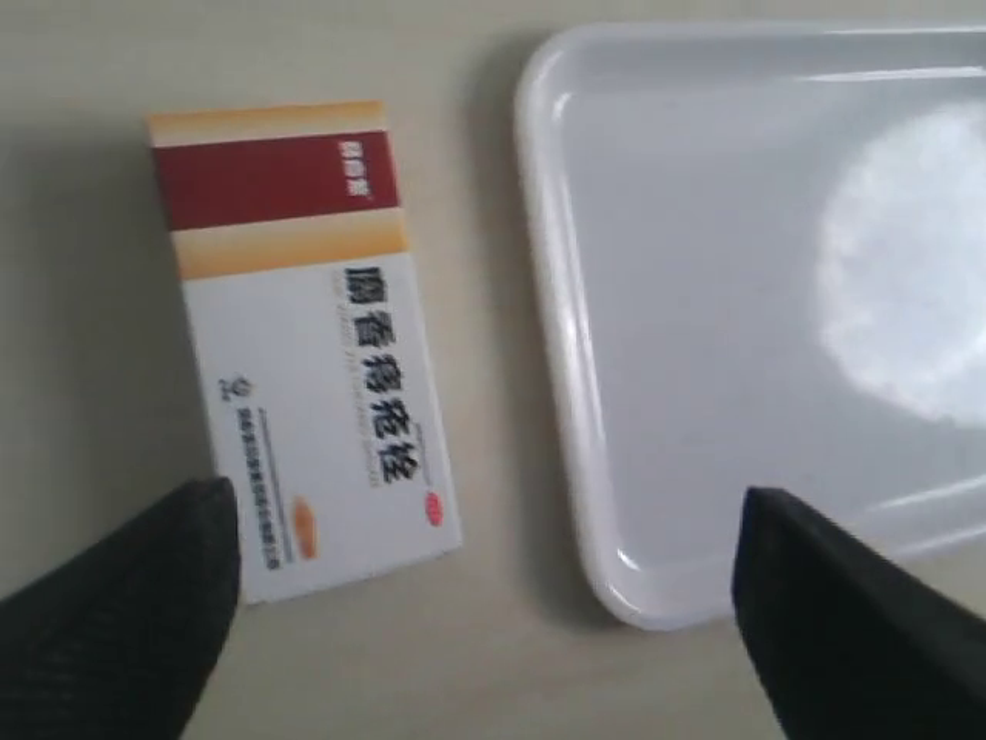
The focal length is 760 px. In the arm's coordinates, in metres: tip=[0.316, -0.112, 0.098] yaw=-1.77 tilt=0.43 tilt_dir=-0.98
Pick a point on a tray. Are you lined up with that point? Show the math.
Tray: at (758, 196)
Where the gripper would land: (397, 436)
Offset right in the picture ≈ 0.136 m
Offset up in the picture ≈ 0.072 m
Picture right, in the arm's axes = (cos(yaw), sin(yaw)) = (cos(-1.77), sin(-1.77)) = (-0.198, -0.980)
Picture up, in the arm's axes = (-sin(yaw), cos(yaw)) = (0.980, -0.198)
Move = offset right · picture right + offset up · picture up = 0.136 · (-0.198, -0.980) + 0.072 · (0.980, -0.198) = (0.044, -0.148) m
New position = tip + move = (0.316, -0.112) + (0.044, -0.148) = (0.360, -0.260) m
Distance to move = √(0.044² + (-0.148)²) = 0.154 m
Lined up (within 0.02 m)? 0.154 ≥ 0.02, so no
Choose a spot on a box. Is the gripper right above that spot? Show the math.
Box: at (285, 216)
Where the gripper would land: (397, 436)
Offset right in the picture ≈ -0.028 m
Offset up in the picture ≈ 0.058 m
Picture right, in the arm's axes = (cos(yaw), sin(yaw)) = (cos(-1.77), sin(-1.77)) = (-0.198, -0.980)
Picture up, in the arm's axes = (-sin(yaw), cos(yaw)) = (0.980, -0.198)
Move = offset right · picture right + offset up · picture up = -0.028 · (-0.198, -0.980) + 0.058 · (0.980, -0.198) = (0.062, 0.016) m
New position = tip + move = (0.316, -0.112) + (0.062, 0.016) = (0.378, -0.096) m
Distance to move = √(0.062² + 0.016²) = 0.064 m
Lined up (within 0.02 m)? 0.064 ≥ 0.02, so no
